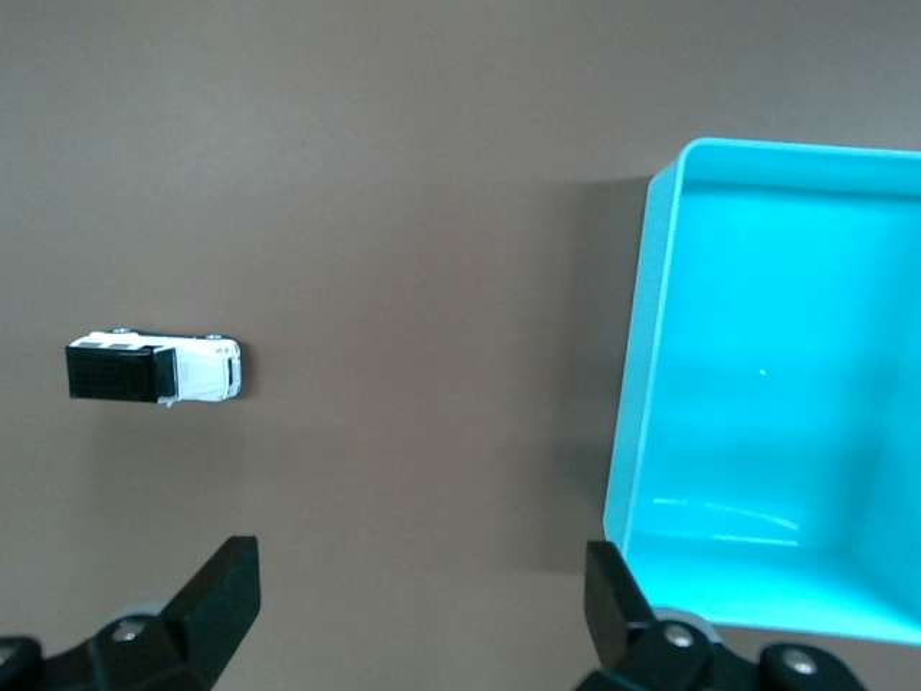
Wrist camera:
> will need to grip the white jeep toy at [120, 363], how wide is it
About 2.1 inches across.
